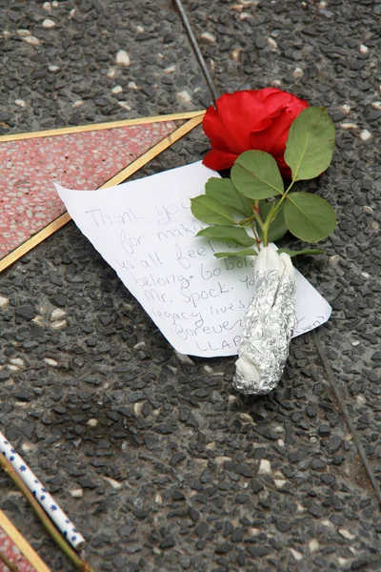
**The green leaf at (310,143) less wide than 1 centimetre? (yes/no)**
no

**Looking at the red rose, how wide is it (centimeters)?**
Something like 7.6 centimetres.

**Depth of the red rose from the viewer (centimeters)?**
Somewhere near 88.2 centimetres.

**Check whether the width of the aluminum foil wrapping is under 6 centimetres. (yes/no)**
yes

